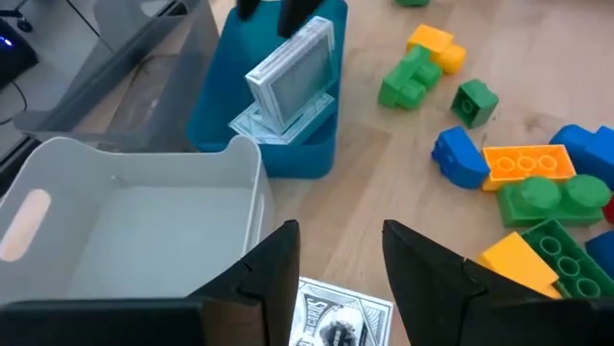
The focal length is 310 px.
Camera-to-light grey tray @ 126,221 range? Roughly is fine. 30 centimeters, roughly.
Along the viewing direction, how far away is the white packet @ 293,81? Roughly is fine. I'd estimate 28 centimeters.
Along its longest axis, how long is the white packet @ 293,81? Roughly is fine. Best guess, 9 centimeters.
